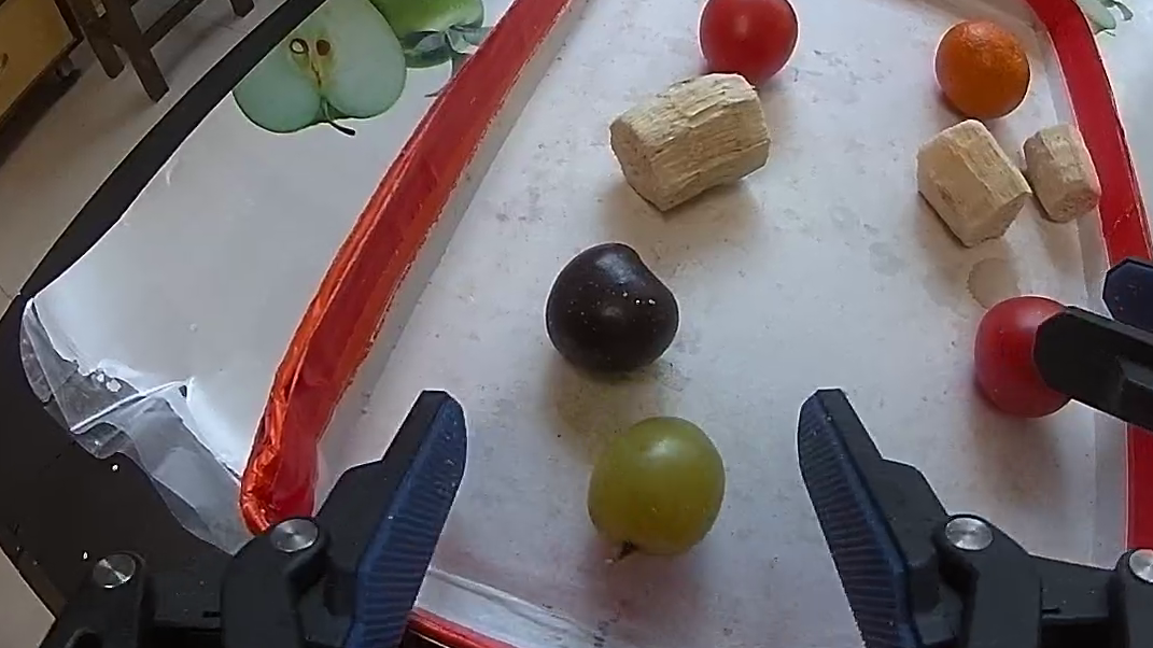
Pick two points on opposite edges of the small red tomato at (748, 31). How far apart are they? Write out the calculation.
Physical span ≈ 3.1 cm
Edge pixels: (701, 16), (794, 46)
Apparent span = √((794 − 701)² + (46 − 16)²) = 98 px
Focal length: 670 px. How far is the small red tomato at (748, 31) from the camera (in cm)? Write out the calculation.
Depth = focal length × physical span / apparent span = 670 × 3.1 / 98 = 21.2 cm
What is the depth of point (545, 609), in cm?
11.9
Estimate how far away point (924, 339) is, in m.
0.167
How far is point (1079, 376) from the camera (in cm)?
11.8
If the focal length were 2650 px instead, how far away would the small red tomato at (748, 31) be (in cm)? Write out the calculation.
Depth = focal length × physical span / apparent span = 2650 × 3.1 / 98 = 83.8 cm
